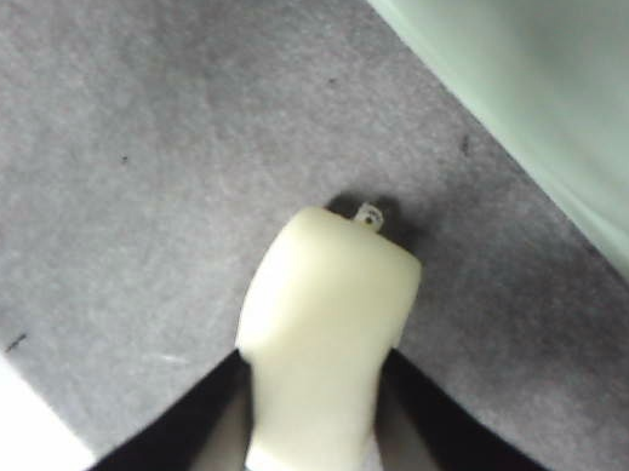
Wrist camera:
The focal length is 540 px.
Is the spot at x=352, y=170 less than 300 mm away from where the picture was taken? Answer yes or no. yes
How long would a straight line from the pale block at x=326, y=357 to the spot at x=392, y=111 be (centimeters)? I get 6.2 cm.
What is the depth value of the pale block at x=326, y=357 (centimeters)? Roughly 10.6 cm.
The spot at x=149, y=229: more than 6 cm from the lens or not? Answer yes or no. yes
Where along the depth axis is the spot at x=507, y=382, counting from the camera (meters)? It's about 0.138 m away.
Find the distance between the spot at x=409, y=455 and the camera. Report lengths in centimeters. 9.1 cm or so.
